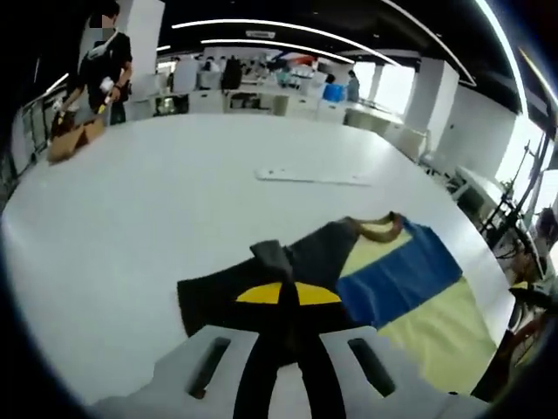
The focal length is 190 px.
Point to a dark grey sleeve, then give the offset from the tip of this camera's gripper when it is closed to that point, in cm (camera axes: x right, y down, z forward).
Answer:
[217, 297], offset (-7.7, 5.4, 6.0)

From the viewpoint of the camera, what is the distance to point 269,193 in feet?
1.166

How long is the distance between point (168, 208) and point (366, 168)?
54.0cm

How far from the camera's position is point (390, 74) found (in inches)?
151.74

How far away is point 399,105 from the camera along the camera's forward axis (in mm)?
3839

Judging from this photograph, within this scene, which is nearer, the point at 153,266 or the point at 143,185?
the point at 153,266

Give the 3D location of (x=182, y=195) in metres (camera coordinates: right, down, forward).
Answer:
(-0.194, -0.019, 0.306)

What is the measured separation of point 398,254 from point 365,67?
21.731 ft

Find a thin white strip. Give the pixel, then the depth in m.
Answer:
(314,177), 0.426 m

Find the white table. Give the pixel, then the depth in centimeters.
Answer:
[157,201], 28.4 centimeters

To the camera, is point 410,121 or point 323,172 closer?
point 323,172

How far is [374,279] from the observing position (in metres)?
0.227

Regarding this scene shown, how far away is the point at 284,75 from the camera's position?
4450 millimetres

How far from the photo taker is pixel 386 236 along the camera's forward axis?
29.5cm

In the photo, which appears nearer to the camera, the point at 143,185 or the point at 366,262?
the point at 366,262

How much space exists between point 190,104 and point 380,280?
2.290m

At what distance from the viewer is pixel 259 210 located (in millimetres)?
313

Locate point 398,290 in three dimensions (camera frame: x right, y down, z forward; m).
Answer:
(0.164, 0.124, 0.218)

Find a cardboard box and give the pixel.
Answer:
[74,140]

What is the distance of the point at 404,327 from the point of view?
0.173 m

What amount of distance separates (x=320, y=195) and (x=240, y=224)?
0.180 metres
